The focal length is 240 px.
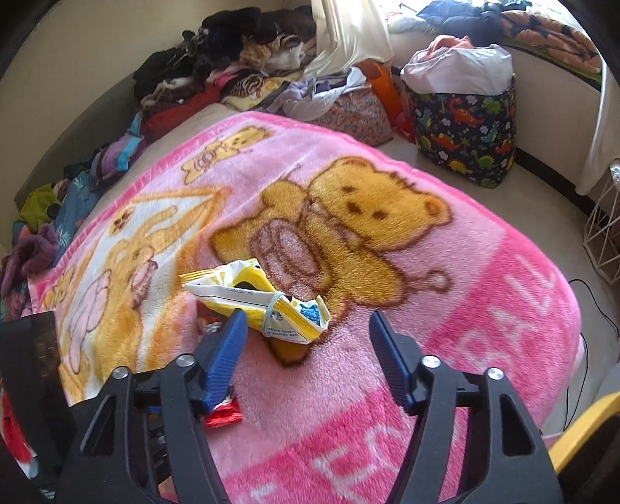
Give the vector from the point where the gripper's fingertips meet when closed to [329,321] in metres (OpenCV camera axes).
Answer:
(0.014, 0.013, 0.042)

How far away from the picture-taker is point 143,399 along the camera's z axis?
6.1 centimetres

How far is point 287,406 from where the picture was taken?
0.136 meters

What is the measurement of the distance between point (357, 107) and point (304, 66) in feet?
1.775

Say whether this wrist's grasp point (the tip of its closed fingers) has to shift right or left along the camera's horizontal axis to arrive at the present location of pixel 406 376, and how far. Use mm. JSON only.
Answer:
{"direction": "right", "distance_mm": 32}

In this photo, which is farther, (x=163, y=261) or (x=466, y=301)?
(x=163, y=261)

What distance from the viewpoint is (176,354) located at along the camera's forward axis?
170 millimetres

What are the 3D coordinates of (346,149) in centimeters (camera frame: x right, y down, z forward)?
(4.9, -13.8, 28.8)

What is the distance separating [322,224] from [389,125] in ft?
4.229

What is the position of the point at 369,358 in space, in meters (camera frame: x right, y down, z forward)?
(0.041, 0.071, 0.147)

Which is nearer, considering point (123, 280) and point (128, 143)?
point (123, 280)

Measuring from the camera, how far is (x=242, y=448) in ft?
0.387

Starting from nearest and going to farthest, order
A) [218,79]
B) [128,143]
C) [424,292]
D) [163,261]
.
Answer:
[424,292]
[163,261]
[128,143]
[218,79]

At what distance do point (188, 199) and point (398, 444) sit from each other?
409 millimetres

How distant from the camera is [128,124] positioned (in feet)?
3.277

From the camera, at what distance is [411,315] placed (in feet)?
0.502

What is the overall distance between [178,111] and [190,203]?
3.896ft

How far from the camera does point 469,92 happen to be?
54.0 centimetres

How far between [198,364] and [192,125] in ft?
3.732

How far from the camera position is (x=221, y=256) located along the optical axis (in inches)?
9.09

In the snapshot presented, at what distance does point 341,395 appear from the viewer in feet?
0.442

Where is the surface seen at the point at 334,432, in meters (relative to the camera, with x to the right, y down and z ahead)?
(0.016, 0.112, 0.118)

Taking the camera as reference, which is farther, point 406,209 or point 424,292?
point 406,209

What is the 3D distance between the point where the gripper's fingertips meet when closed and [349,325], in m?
0.048

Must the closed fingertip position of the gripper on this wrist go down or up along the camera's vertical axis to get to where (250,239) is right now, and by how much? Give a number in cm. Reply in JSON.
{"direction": "up", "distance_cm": 5.1}

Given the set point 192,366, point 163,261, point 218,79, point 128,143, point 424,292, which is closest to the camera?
point 192,366

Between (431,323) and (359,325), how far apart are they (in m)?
0.052
